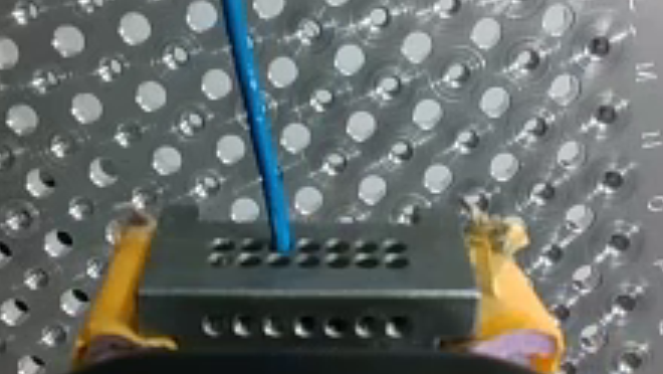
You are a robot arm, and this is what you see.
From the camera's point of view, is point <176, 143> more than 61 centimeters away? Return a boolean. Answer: False
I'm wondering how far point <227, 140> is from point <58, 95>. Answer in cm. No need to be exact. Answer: 5 centimeters.
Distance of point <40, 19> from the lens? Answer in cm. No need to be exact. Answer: 27 centimeters.
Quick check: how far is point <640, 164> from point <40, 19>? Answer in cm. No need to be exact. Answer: 19 centimeters.
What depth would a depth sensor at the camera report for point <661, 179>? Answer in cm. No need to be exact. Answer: 30 centimeters.
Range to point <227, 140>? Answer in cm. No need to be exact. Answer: 28 centimeters.
